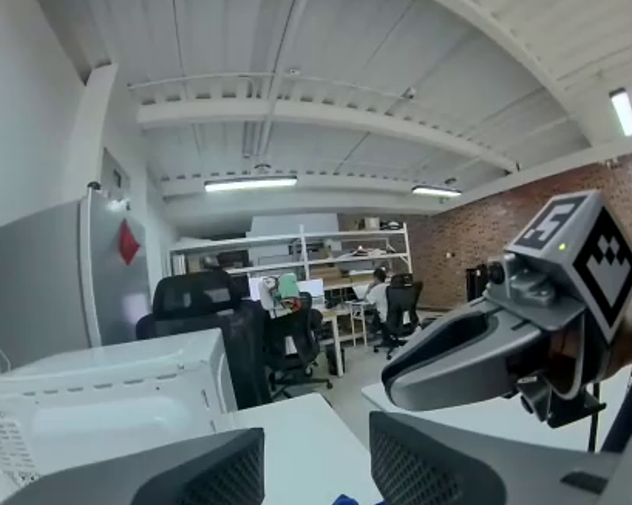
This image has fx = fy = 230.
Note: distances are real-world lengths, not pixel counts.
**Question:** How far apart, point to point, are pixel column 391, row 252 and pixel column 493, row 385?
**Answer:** 14.1 feet

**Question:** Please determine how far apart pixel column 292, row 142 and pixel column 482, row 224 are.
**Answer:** 12.9 feet

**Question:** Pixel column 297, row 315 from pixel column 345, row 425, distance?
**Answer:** 5.2 feet

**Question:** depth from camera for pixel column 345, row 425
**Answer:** 1.4 feet

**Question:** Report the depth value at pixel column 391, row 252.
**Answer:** 13.8 feet

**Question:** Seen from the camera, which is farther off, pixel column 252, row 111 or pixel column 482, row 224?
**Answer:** pixel column 482, row 224

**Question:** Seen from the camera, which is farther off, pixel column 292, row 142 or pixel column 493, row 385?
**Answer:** pixel column 292, row 142

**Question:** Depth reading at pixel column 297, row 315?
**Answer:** 6.6 feet

